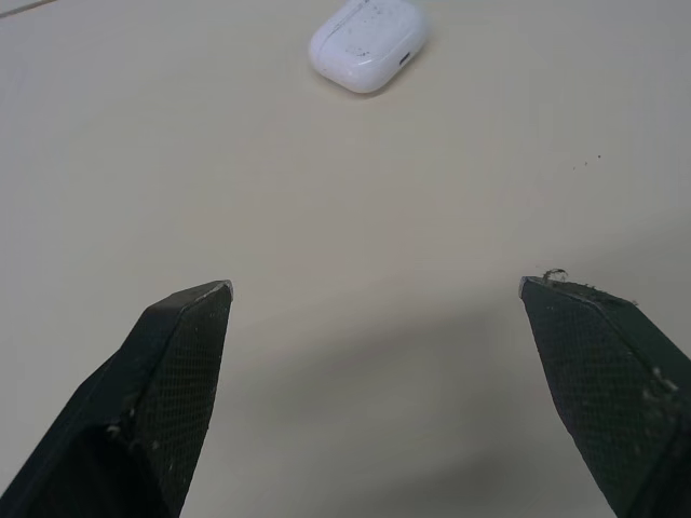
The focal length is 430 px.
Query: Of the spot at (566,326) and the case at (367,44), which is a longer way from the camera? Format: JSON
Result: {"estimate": "case at (367,44)"}
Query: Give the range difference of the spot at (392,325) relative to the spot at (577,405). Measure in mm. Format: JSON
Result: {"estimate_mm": 56}
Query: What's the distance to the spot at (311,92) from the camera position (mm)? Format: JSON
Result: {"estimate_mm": 197}
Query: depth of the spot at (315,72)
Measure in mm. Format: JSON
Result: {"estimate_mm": 202}
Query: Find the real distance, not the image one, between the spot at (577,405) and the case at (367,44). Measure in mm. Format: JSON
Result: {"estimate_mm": 168}
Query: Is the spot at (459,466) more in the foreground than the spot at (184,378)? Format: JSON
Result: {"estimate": false}
